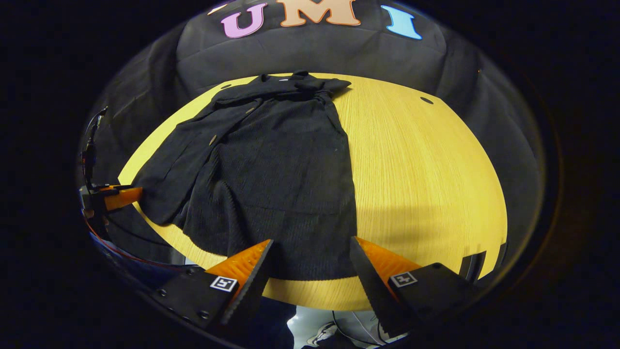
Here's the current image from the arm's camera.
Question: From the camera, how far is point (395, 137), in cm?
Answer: Estimated at 23.3 centimeters.

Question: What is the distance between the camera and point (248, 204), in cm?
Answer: 16.6 centimeters.

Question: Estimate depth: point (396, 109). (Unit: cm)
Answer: 31.1 centimeters from the camera.

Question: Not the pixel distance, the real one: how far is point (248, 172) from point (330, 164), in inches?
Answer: roughly 4.0 inches

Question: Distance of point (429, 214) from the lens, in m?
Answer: I'd estimate 0.150 meters.

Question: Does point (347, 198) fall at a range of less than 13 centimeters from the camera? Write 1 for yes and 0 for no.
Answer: 0

